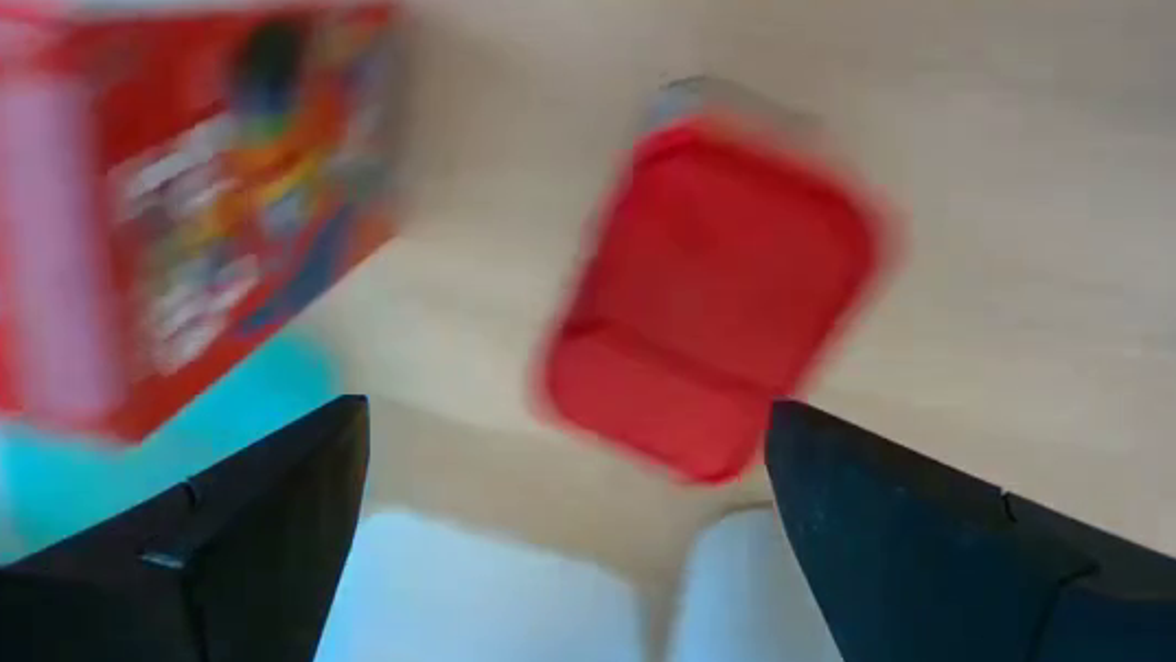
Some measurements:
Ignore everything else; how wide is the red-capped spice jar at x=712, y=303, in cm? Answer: 4.5
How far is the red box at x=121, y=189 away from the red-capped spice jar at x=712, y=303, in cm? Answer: 10.0
